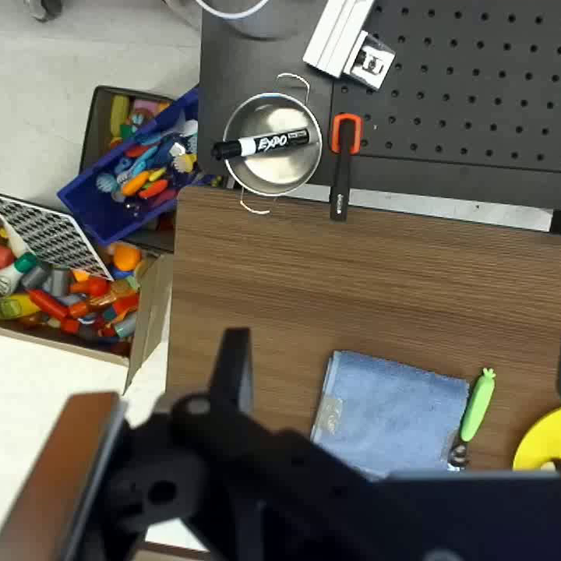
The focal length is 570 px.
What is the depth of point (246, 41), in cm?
61.8
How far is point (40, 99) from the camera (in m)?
1.349
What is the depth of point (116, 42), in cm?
129.6
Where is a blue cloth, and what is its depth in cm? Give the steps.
Position in the image: (391, 410)
Edge pixels: (321, 403), (453, 436)
Apparent span = sqrt((453 - 321)^2 + (436 - 403)^2) = 136 px
Real span: about 16.6 cm
Distance from the camera = focal length * real span / apparent span = 570 * 16.6 / 136 = 69.6 cm
